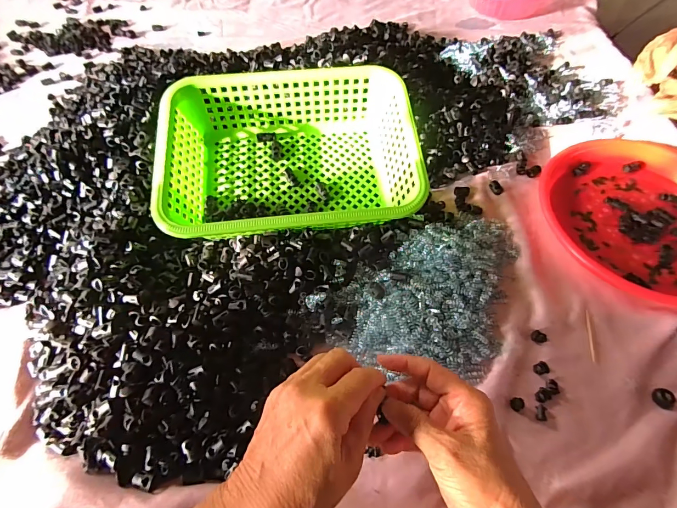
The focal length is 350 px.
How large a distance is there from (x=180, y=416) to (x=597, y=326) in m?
0.45

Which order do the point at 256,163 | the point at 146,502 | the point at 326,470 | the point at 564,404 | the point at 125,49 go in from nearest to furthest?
the point at 326,470, the point at 146,502, the point at 564,404, the point at 256,163, the point at 125,49

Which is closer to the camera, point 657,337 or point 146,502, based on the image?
point 146,502

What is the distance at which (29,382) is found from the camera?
37.6 cm

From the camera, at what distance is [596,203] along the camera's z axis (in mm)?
477

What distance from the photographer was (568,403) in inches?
13.94

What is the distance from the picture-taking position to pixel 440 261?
1.346 feet

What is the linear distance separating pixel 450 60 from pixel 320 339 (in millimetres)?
528

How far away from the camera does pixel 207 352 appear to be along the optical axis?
35.4 centimetres

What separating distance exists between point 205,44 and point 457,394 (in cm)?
79.4

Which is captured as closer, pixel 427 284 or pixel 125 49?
pixel 427 284

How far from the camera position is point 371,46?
0.56 metres

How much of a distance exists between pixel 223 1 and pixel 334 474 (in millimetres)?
943

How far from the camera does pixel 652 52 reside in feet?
1.84

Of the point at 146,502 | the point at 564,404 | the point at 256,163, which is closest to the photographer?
the point at 146,502

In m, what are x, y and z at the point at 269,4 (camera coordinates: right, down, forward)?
(-0.153, -0.556, 0.788)

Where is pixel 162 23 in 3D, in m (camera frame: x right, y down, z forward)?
(-0.376, -0.492, 0.756)

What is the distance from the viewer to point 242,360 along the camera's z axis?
36.3cm

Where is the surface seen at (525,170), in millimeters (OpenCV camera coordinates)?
(270, -120, 511)

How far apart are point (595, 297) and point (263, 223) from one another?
0.40 meters

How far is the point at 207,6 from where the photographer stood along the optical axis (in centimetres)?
79.1

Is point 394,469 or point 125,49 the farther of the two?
point 125,49

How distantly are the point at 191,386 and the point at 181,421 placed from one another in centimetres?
3.2
